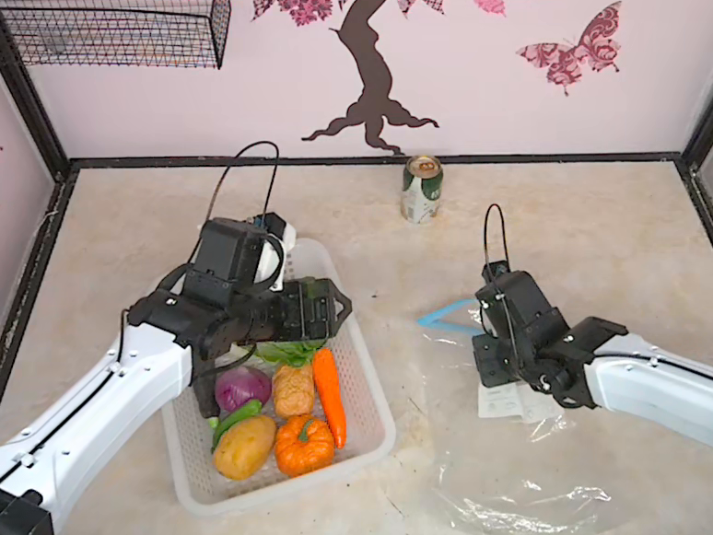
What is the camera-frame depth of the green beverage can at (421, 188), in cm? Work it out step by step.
Opposite edges: (416, 223), (426, 153)
Actual size ~ 12.3 cm
Size in the image = sqrt((426 - 416)**2 + (223 - 153)**2) = 71 px
Focal length ~ 670 px
Distance from the camera = focal length * actual size / size in the image = 670 * 12.3 / 71 = 116.1 cm
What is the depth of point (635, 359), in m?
0.596
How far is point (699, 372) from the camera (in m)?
0.551
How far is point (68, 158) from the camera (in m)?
1.271
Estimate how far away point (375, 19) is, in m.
1.067
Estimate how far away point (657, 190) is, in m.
1.201
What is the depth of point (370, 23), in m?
1.076
